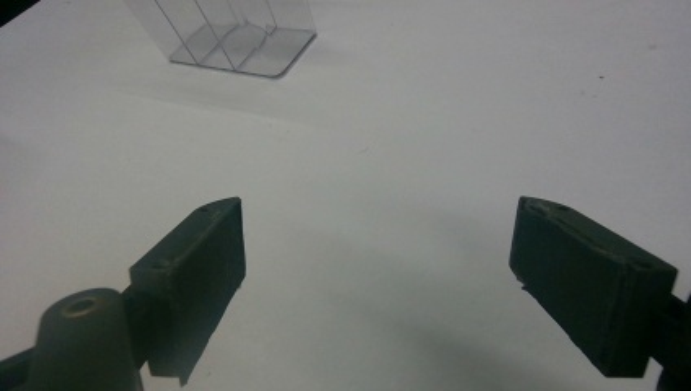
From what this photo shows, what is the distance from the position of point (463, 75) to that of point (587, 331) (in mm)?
176

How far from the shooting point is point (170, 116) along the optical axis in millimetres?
259

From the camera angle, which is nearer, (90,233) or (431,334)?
(431,334)

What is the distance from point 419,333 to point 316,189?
3.49 inches

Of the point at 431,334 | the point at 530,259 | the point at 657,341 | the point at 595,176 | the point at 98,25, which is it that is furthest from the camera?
the point at 98,25

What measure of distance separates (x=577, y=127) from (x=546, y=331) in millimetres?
104

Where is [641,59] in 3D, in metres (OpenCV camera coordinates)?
(0.161, -0.073, 0.191)

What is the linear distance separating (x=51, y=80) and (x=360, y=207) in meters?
0.350

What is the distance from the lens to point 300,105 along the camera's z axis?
23.3cm

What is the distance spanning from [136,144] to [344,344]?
207 mm

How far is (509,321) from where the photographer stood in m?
0.133

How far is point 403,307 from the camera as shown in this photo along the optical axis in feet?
0.476

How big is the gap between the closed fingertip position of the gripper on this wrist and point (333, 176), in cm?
8.3

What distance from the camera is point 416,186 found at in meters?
0.177

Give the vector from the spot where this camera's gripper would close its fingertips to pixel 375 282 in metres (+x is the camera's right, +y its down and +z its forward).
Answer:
(0.005, 0.032, 0.041)

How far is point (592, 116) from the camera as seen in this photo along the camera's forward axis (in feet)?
0.580

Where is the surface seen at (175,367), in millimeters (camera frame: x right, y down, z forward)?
(-32, 32, 65)

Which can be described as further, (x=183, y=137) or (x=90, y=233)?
(x=183, y=137)

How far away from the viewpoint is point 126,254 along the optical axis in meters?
0.194

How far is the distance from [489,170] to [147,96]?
262 millimetres

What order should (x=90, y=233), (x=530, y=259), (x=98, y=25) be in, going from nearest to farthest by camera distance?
(x=530, y=259) < (x=90, y=233) < (x=98, y=25)

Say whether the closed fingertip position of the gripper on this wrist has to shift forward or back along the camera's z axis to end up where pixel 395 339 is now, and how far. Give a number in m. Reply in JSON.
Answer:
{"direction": "forward", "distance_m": 0.026}

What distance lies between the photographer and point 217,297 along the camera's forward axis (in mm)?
81

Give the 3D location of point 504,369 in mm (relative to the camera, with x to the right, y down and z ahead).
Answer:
(57, 62, 125)

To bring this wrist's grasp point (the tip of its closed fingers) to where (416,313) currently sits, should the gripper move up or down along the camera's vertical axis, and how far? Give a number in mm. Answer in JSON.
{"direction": "down", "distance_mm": 41}

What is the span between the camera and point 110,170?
239 millimetres

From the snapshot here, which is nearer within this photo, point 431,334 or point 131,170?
point 431,334
